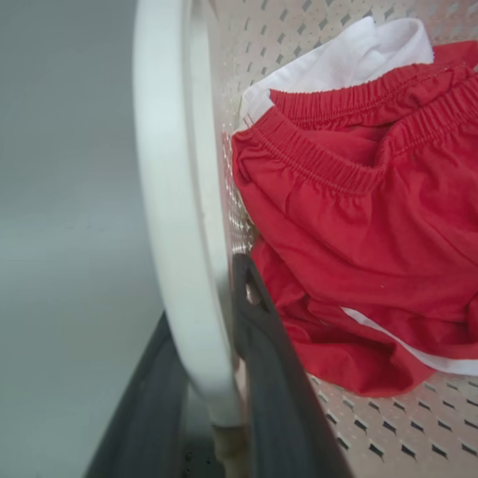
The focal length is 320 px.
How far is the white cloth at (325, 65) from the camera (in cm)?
17.2
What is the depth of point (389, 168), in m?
0.155
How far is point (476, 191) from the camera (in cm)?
15.1
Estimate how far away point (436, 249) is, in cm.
15.6
